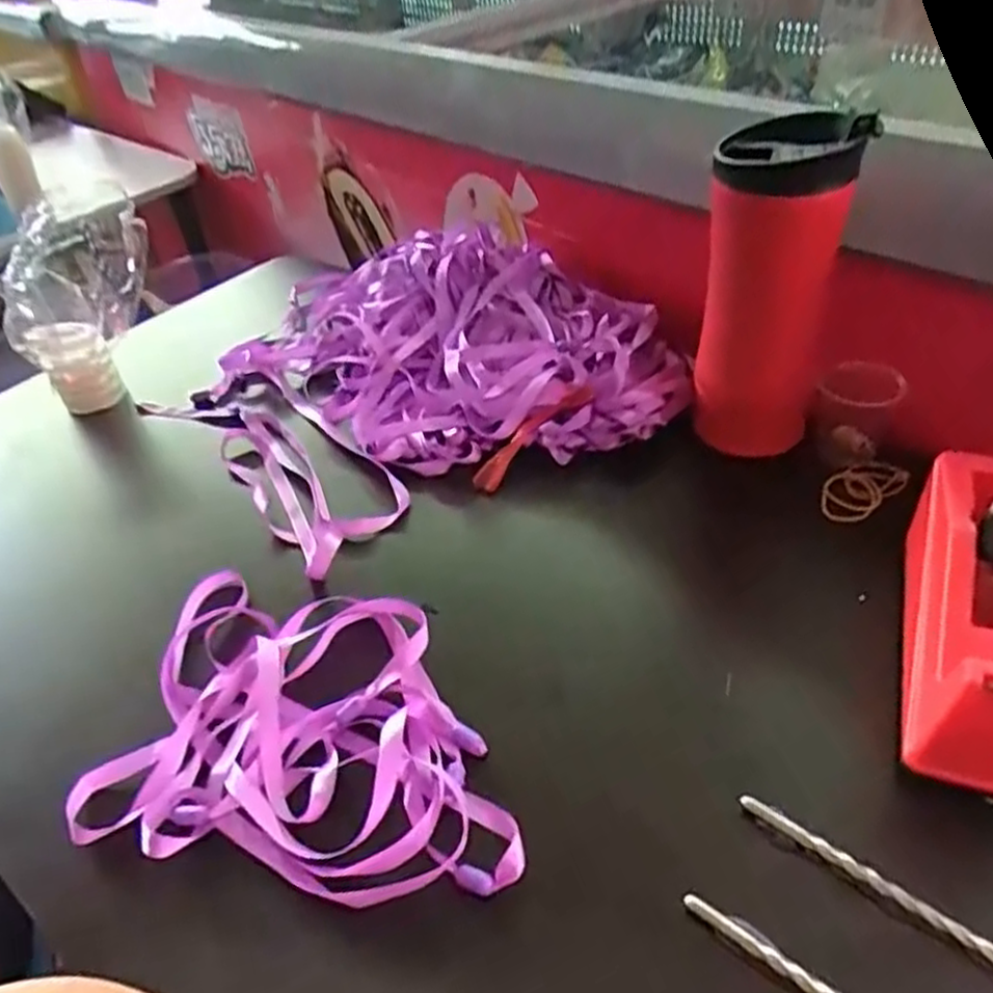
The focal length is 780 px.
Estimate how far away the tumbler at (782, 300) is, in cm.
46.4
